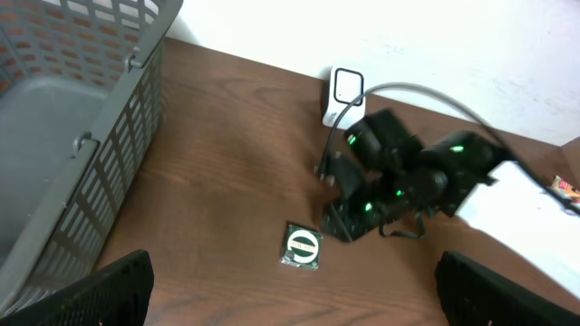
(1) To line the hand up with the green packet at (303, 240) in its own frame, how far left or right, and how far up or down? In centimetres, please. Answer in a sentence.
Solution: The in-plane displacement from the gripper axis to the green packet at (303, 240) amounts to 2.0 centimetres to the right and 28.1 centimetres down.
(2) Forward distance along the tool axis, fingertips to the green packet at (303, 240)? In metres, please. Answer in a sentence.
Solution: The approach depth from the fingertips to the green packet at (303, 240) is about 0.340 metres.
